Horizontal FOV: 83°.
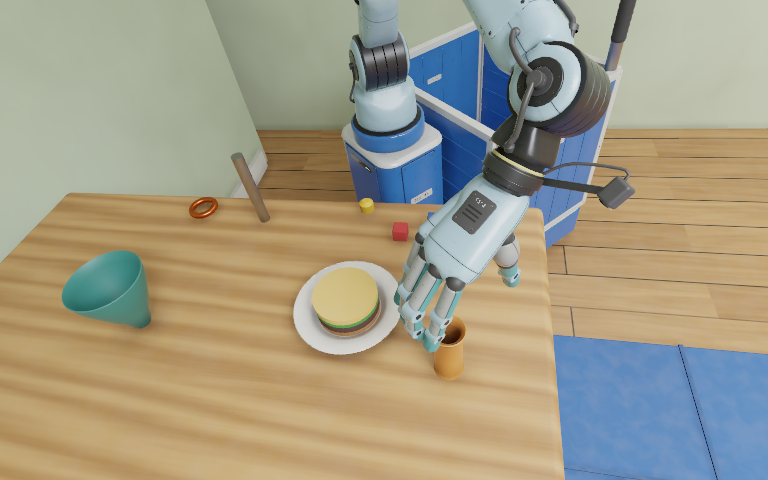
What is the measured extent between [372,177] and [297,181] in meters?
1.024

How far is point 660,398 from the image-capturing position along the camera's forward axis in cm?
124.1

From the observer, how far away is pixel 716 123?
2.009 m

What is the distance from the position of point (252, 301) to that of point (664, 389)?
119.1 cm

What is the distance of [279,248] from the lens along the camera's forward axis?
0.840m

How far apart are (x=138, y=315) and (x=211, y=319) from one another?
11.1cm

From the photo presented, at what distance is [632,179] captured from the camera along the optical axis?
1.869 metres

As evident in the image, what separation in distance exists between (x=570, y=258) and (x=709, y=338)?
47.9 centimetres

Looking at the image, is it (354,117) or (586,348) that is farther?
(586,348)

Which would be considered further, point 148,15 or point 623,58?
point 623,58

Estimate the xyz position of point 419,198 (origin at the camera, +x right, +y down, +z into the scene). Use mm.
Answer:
(102, -119, 1255)

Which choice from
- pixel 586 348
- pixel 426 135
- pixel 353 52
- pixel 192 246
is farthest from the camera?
pixel 586 348

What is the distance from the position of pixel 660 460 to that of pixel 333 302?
1.036 m

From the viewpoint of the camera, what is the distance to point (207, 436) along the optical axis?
61.0 cm

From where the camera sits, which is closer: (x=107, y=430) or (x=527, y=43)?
(x=527, y=43)

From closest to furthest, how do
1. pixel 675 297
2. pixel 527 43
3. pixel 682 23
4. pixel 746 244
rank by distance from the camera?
pixel 527 43 → pixel 675 297 → pixel 746 244 → pixel 682 23

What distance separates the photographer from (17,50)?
1.049 m

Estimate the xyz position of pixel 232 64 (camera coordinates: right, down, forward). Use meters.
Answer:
(-0.773, -0.896, 2.233)

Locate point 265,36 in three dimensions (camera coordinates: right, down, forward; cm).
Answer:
(-56.6, -97.2, 208.9)

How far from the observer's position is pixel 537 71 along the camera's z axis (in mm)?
384

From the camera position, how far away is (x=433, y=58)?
149.9cm

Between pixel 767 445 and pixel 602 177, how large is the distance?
43.80 inches

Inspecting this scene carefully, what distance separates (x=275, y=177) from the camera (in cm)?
219.0
